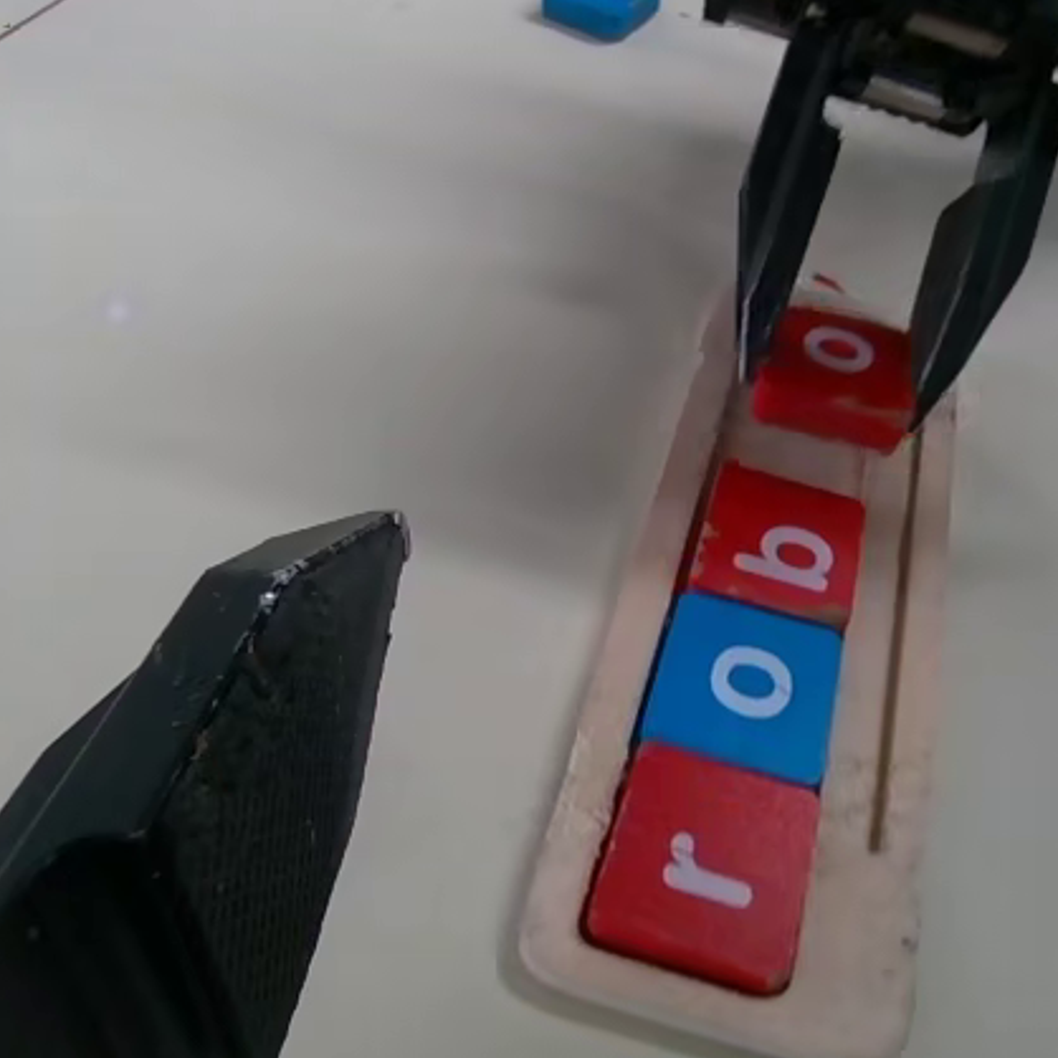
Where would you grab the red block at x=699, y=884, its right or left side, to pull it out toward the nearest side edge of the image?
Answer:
Right
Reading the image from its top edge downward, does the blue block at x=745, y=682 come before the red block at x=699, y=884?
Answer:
Yes
